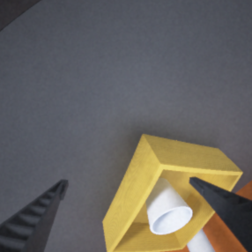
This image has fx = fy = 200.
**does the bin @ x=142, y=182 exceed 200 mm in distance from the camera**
Yes

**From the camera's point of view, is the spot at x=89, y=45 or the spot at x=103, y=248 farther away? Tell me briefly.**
It's the spot at x=103, y=248.

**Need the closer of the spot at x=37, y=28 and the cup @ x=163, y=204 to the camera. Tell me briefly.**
The spot at x=37, y=28.

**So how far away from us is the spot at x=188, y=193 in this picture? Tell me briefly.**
About 392 mm.

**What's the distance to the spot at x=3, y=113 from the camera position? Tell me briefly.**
Approximately 243 mm.

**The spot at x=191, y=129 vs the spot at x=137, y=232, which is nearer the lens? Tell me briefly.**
The spot at x=191, y=129 is closest.

